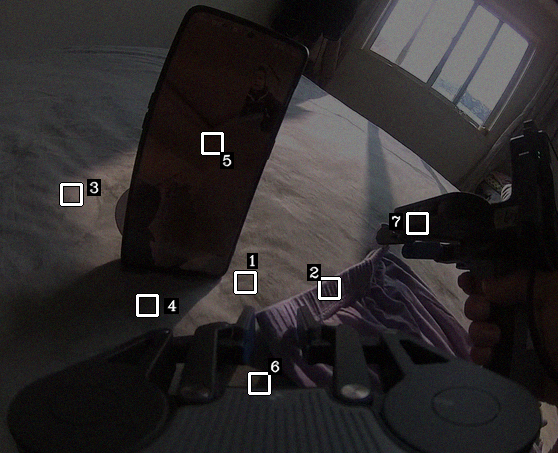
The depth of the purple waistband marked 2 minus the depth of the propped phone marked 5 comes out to 5 cm.
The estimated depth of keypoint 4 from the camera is 14 cm.
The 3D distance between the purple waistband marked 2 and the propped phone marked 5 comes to 13 cm.
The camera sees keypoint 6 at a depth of 14 cm.
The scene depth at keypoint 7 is 18 cm.
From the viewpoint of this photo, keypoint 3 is 17 cm away.
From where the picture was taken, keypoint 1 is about 19 cm away.
